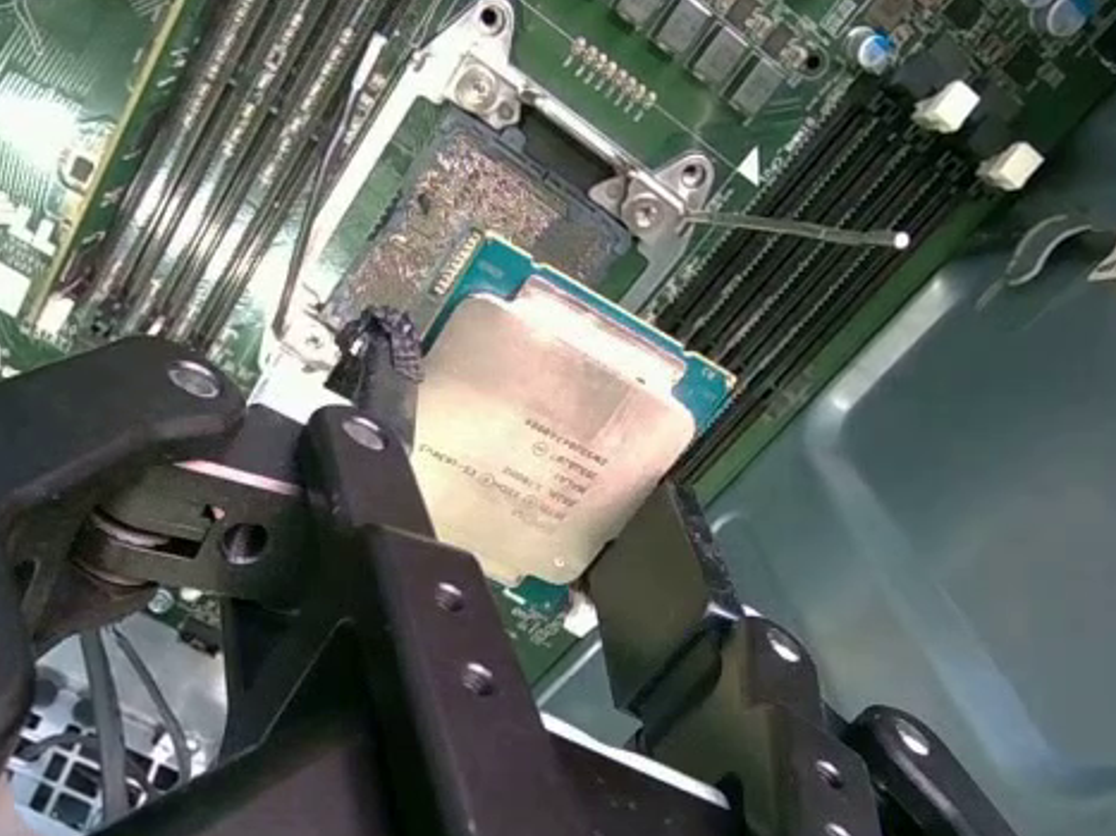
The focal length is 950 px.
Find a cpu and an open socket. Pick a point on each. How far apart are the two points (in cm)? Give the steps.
Cpu: at (560, 438), depth ≈ 15.0 cm
Open socket: at (491, 199), depth ≈ 21.7 cm
Difference across the image ≈ 6.1 cm
Depth difference = 21.7 - 15.0 = 6.7 cm
Straight-line distance = sqrt(difference across the image^2 + depth difference^2) = sqrt(6.1^2 + 6.7^2) = 9.1 cm
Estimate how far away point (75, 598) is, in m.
0.100
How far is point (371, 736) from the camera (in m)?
0.079
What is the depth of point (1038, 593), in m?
0.162
